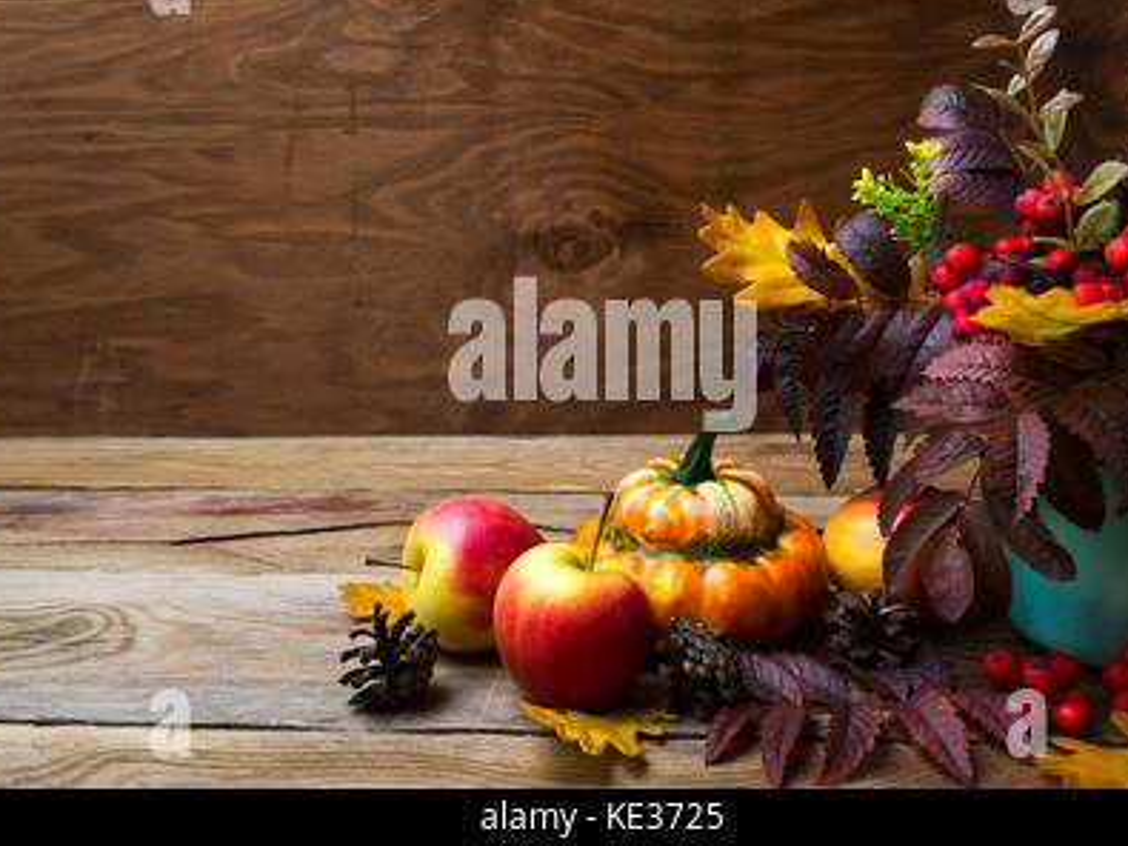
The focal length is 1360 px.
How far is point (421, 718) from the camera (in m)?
0.587
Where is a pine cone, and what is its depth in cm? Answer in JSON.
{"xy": [389, 661], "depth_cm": 59.6}
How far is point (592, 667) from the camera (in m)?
0.578
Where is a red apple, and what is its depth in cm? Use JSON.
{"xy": [572, 627], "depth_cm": 57.6}
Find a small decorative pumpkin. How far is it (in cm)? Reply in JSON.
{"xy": [712, 547], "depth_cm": 64.1}
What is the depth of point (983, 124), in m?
0.627
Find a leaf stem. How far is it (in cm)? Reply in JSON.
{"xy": [1046, 144], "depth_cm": 59.2}
